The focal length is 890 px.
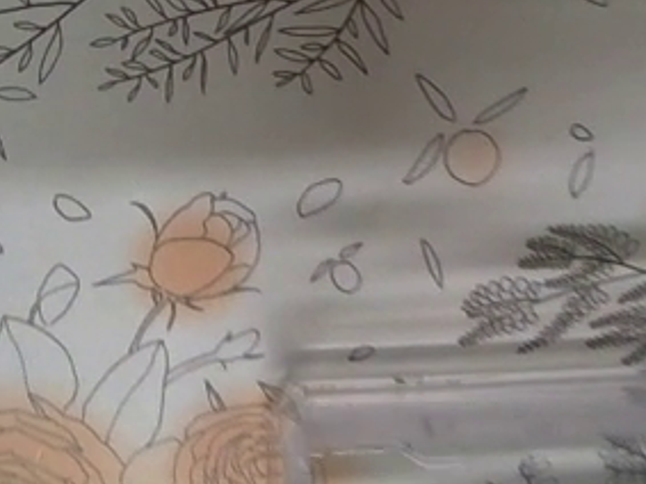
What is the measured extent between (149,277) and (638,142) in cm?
8.3

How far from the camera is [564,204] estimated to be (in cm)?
14.8

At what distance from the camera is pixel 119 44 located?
0.138 meters

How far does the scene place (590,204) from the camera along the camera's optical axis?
14.9 centimetres

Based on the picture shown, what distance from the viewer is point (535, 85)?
14.4 cm

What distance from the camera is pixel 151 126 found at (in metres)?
0.141

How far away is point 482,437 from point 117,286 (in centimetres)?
6.7

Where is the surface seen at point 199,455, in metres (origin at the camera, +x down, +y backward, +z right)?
(0.036, -0.152, -0.021)

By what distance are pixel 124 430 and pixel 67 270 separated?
0.029 metres

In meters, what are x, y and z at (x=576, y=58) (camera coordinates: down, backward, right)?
(-0.030, -0.143, 0.041)

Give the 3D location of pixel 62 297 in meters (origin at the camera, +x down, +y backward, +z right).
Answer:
(0.009, -0.145, -0.042)

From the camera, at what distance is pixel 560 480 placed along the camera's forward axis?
158 mm

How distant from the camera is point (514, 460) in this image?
0.157 metres

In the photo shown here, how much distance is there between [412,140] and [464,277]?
25mm

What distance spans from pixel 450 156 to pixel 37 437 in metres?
0.083

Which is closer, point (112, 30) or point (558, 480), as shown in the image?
point (112, 30)

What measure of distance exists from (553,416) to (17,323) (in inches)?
3.62

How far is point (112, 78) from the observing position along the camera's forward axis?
139mm

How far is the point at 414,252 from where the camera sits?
148 millimetres
